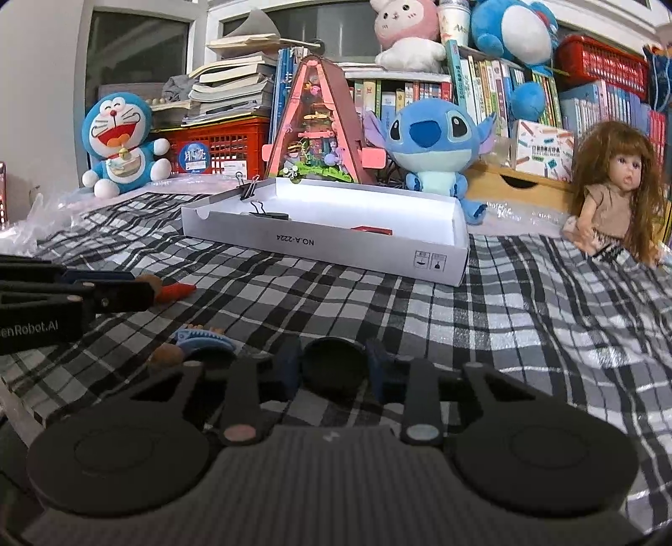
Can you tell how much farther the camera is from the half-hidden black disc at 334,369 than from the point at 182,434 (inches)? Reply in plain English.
The distance from the camera to the half-hidden black disc at 334,369 minus the distance to the point at 182,434 comes out to 3.4 inches.
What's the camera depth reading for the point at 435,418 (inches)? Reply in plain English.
The camera depth at the point at 435,418 is 2.4 inches.
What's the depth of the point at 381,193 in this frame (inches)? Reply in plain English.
Relative to the camera, the point at 381,193 sits at a depth of 18.1 inches.
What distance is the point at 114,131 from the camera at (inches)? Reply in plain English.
The range from the camera to the point at 114,131 is 20.1 inches.
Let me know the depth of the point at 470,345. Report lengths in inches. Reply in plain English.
Along the camera's viewing axis, the point at 470,345 is 7.3 inches out.
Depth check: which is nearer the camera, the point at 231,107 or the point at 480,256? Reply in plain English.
Depth-wise, of the point at 231,107 and the point at 480,256, the nearer is the point at 480,256.
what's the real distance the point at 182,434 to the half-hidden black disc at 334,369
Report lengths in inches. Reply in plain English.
Going straight from the point at 182,434 to the half-hidden black disc at 334,369 covers 3.6 inches.
